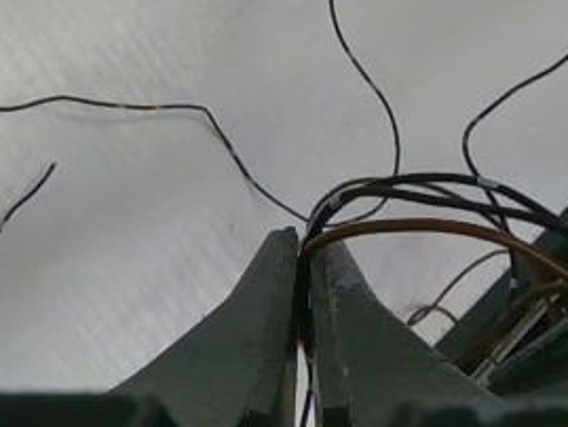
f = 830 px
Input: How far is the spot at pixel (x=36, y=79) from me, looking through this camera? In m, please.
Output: Around 0.283 m
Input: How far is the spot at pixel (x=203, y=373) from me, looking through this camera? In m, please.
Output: Around 0.085 m
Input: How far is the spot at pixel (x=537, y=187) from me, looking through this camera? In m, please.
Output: Around 0.398 m
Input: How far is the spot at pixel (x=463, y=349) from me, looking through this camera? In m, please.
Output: Around 0.376 m
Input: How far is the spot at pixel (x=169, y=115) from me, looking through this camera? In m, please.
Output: Around 0.307 m
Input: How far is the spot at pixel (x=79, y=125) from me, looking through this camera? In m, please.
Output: Around 0.291 m
